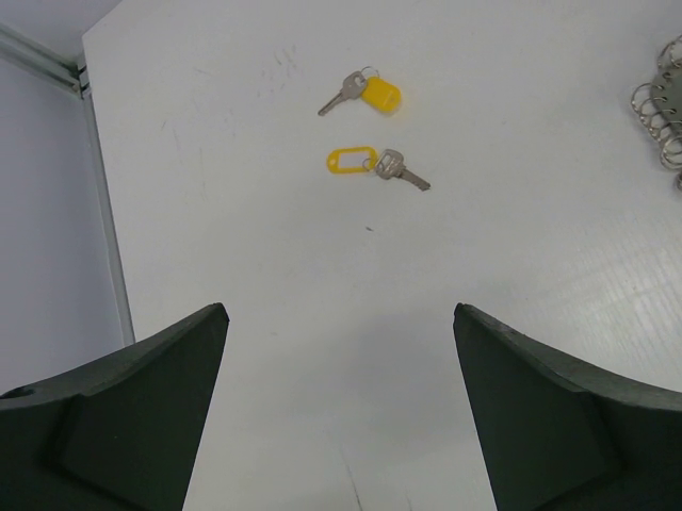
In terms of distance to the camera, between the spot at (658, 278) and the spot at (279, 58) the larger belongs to the spot at (279, 58).
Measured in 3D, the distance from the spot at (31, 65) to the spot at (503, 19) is 597 mm.
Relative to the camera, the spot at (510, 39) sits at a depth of 326 mm.
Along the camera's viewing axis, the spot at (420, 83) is 353 mm out.
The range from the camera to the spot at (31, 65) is 557 mm.
